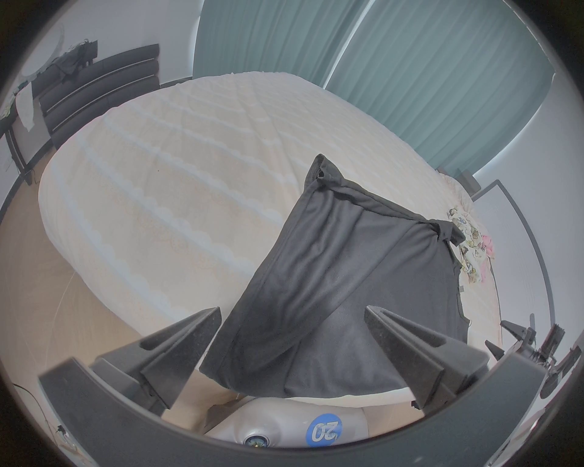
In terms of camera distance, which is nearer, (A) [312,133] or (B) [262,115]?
(B) [262,115]

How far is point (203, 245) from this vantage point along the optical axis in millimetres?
157

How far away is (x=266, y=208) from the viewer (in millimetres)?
208

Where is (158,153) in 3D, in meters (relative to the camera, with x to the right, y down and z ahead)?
(-0.211, -0.126, 0.186)

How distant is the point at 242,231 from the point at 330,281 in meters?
0.12

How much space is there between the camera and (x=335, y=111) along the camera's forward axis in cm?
58.5

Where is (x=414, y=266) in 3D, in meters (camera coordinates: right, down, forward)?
(0.247, 0.067, 0.265)

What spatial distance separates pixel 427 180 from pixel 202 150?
979mm

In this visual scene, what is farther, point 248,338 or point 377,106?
point 377,106

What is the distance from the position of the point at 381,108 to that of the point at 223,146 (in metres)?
1.58

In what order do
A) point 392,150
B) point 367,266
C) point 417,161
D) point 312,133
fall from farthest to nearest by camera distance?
point 417,161, point 392,150, point 312,133, point 367,266

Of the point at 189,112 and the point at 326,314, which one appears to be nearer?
the point at 326,314

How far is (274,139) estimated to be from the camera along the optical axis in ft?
0.95

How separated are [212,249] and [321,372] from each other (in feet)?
0.57

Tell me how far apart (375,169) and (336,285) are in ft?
1.26

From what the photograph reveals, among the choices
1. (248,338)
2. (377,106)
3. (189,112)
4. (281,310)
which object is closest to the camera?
(248,338)

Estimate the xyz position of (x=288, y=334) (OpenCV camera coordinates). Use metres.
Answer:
(-0.004, 0.099, 0.139)

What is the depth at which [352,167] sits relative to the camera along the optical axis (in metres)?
0.35

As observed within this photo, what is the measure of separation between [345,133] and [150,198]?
22.43 inches

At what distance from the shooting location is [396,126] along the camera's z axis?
1.13 m

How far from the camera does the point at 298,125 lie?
366mm

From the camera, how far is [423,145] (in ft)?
3.73

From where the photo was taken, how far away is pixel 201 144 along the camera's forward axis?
22.4cm
